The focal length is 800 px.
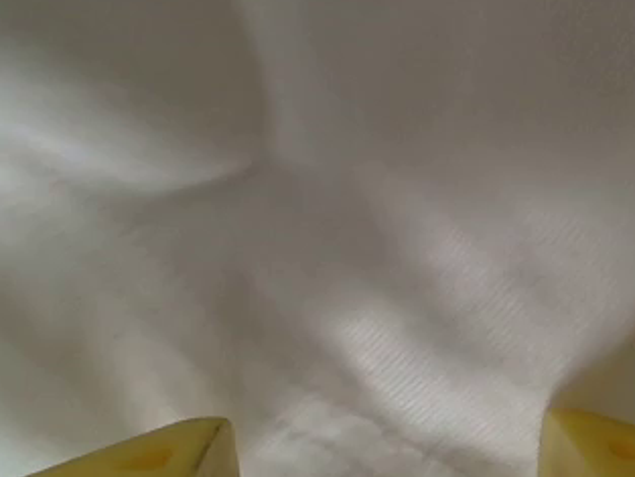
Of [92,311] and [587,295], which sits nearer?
[587,295]

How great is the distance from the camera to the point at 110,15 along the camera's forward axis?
90mm

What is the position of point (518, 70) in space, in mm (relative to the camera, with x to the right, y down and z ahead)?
(21, -17, 79)

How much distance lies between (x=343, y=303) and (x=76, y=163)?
0.125 ft

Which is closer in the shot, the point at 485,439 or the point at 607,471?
the point at 607,471

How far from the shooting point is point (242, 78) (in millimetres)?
92

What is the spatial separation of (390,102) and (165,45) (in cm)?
2.7

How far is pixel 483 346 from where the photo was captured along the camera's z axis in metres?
0.091

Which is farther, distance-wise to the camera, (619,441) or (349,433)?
(349,433)

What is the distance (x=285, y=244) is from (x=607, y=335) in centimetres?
3.9

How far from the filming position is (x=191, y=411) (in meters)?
0.109

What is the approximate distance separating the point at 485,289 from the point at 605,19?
0.105ft

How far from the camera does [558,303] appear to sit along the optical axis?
8.6cm

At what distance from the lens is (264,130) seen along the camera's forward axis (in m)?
0.095

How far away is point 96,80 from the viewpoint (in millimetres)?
92

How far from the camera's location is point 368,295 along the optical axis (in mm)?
95

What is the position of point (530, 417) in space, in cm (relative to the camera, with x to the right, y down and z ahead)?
(2.5, 2.1, 9.4)

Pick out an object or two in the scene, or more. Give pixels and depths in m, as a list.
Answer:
- stitched hem (394, 475): 0.103 m
